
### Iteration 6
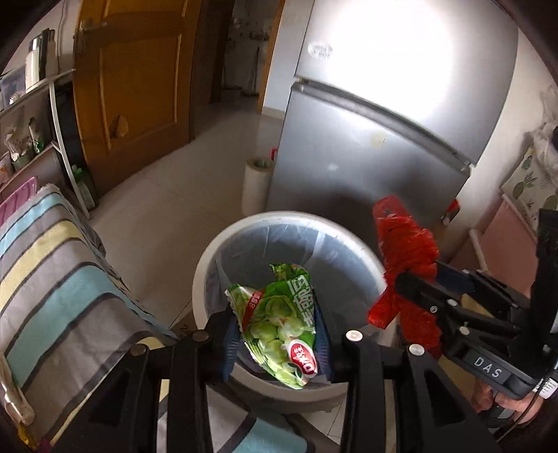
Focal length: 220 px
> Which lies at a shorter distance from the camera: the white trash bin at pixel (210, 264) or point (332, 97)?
the white trash bin at pixel (210, 264)
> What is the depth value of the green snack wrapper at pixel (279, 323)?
3.9 inches
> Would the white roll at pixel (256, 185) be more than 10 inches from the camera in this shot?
yes
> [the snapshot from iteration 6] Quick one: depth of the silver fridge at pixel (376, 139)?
15.8 inches

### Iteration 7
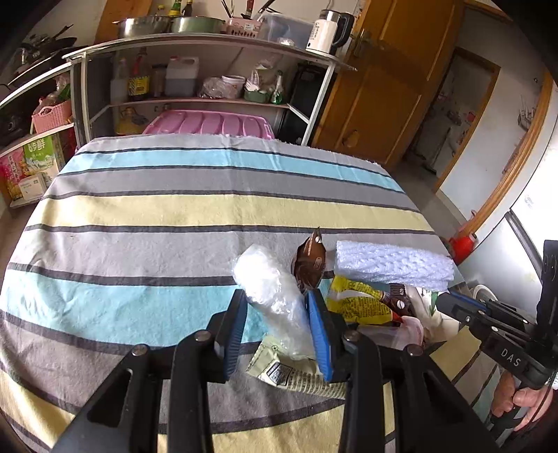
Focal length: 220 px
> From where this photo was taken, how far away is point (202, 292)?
5.6 inches
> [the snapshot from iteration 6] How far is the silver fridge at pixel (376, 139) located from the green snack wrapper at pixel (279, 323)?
18.0 inches
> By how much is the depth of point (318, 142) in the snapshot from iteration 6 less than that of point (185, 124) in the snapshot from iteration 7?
10.0 inches

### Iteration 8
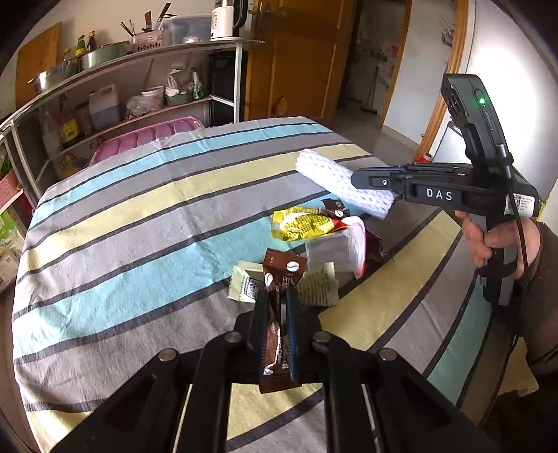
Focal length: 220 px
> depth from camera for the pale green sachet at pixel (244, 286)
5.5 inches
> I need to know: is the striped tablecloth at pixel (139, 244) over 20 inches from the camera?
no
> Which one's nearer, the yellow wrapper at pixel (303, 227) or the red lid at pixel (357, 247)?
the red lid
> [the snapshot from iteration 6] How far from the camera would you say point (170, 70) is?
32.6 inches
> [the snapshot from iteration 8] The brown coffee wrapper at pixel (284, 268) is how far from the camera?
4.9 inches
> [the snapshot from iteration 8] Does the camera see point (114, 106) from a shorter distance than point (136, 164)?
no
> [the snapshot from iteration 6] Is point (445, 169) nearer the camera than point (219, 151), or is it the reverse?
point (445, 169)
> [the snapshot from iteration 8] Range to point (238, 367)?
2.7 inches
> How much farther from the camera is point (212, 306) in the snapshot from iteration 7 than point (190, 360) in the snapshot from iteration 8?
2.7 inches
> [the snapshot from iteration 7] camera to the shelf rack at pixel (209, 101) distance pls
33.6 inches
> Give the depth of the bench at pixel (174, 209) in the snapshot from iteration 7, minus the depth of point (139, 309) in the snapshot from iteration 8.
2.2 inches
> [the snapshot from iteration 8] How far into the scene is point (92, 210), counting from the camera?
7.4 inches
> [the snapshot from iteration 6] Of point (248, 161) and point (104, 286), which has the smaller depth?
point (104, 286)
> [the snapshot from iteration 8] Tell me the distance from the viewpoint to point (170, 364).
2.4 inches
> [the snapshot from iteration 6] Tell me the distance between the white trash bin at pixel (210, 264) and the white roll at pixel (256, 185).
25.0 inches
